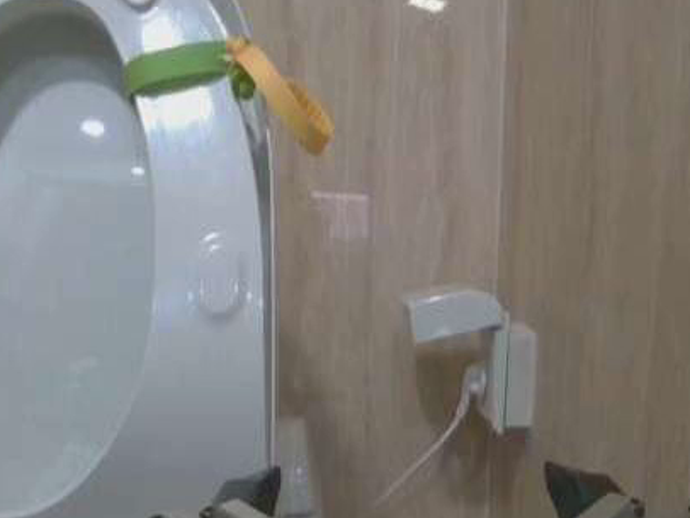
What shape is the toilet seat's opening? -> Oval
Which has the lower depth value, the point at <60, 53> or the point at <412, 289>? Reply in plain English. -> Comparing how far the point at <60, 53> and the point at <412, 289> are from the camera, the nearer is the point at <60, 53>.
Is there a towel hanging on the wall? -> No, there isn't.
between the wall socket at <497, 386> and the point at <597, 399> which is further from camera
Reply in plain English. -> Between the point at <597, 399> and the wall socket at <497, 386>, the one that lies farther from the camera is the wall socket at <497, 386>.
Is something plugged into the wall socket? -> Yes, a white cord.
